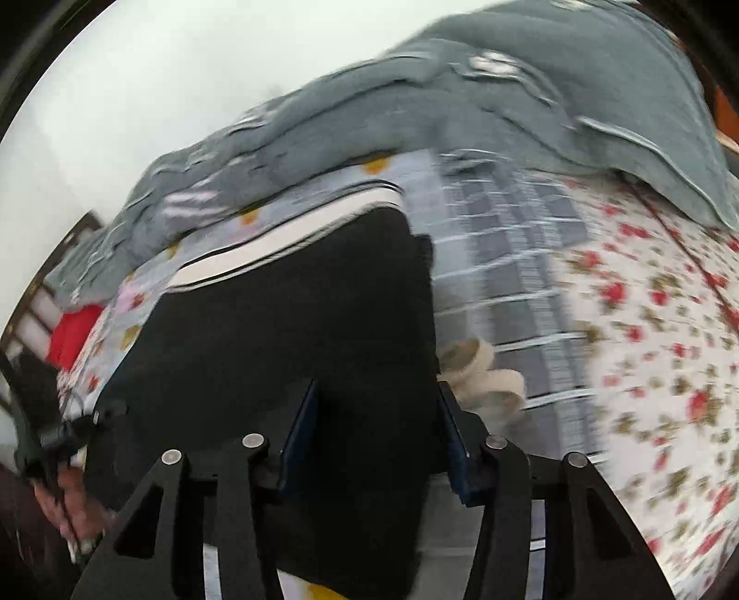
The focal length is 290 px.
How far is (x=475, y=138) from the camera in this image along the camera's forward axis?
11.51 inches

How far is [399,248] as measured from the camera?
0.175 metres

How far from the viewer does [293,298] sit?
17.2 cm

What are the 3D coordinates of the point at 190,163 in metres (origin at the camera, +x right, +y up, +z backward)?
(-0.380, 0.315, -0.442)

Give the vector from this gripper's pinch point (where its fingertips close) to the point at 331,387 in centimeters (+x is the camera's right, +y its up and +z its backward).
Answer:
(-2.1, 0.3, -0.2)

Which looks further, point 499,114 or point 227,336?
point 499,114

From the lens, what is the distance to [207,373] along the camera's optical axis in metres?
0.150

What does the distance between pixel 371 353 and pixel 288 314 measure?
0.060 meters

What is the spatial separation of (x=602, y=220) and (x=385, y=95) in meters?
0.295

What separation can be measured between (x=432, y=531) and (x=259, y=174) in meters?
0.476

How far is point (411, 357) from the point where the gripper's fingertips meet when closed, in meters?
0.023

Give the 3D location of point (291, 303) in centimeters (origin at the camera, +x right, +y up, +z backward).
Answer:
(-5.1, 0.7, -17.1)

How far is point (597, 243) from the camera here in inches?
7.20

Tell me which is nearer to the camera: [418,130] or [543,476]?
[543,476]

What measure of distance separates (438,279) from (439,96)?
0.867 feet

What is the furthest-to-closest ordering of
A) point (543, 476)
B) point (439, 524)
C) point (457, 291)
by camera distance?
point (457, 291)
point (439, 524)
point (543, 476)

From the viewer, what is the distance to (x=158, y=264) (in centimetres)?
53.7

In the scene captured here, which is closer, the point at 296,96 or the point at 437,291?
the point at 437,291

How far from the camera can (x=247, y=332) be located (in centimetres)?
16.4

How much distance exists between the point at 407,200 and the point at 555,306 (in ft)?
0.743

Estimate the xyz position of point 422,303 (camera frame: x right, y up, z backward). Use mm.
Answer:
(25, 6, -151)

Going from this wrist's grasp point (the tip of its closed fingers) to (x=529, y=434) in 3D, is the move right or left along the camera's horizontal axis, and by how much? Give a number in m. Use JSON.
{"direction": "right", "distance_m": 0.075}

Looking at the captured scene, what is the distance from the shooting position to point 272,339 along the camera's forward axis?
0.516 feet

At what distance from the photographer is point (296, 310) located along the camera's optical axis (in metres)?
0.167

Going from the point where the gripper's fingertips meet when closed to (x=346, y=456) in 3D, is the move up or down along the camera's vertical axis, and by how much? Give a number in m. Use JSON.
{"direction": "down", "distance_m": 0.023}

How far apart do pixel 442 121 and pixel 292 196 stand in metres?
0.260

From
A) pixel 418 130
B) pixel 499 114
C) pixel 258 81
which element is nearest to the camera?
pixel 499 114
